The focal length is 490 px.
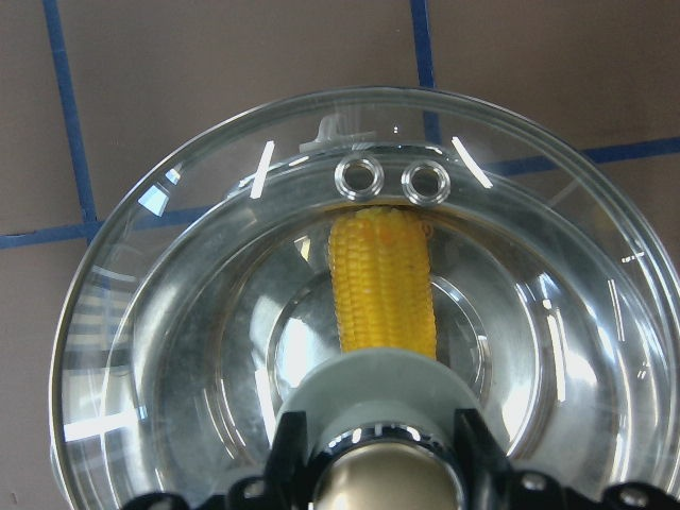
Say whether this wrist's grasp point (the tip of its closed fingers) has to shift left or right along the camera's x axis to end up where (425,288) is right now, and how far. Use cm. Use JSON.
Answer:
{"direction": "right", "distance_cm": 2.9}

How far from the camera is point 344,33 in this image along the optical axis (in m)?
0.31

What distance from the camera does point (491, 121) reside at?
182 millimetres

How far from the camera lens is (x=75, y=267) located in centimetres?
34.5

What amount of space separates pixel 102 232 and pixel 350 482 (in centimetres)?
12.4

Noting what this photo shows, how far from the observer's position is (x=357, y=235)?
23.6 centimetres

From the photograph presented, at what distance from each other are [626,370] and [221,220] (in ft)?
0.58

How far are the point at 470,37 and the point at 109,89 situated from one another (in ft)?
0.78

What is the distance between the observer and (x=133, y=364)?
0.21 meters

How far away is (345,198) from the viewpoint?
0.678ft

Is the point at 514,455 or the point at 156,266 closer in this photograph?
the point at 156,266

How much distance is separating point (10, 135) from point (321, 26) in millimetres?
227

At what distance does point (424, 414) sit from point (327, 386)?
0.03 meters

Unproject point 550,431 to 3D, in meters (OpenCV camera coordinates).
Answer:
(0.104, 0.092, 0.249)

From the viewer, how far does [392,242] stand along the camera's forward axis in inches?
9.25

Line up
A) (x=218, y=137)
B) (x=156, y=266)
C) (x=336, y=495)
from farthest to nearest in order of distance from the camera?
1. (x=156, y=266)
2. (x=218, y=137)
3. (x=336, y=495)

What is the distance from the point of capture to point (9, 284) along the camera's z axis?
0.35 m

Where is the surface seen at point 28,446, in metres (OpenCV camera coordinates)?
(-0.238, 0.146, 0.364)

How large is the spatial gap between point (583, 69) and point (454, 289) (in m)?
0.17

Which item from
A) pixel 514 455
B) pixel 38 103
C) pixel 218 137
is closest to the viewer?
pixel 218 137

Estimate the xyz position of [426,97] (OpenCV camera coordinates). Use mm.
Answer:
(30, -57, 181)

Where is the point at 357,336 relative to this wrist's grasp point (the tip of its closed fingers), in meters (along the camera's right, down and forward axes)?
(-0.005, -0.018, 0.084)

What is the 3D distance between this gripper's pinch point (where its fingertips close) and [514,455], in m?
0.15

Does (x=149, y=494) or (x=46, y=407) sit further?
(x=46, y=407)

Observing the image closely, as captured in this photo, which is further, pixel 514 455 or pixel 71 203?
pixel 71 203

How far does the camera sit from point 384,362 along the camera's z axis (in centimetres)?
15.5

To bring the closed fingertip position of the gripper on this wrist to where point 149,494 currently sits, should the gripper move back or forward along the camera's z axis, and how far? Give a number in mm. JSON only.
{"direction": "back", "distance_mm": 56}
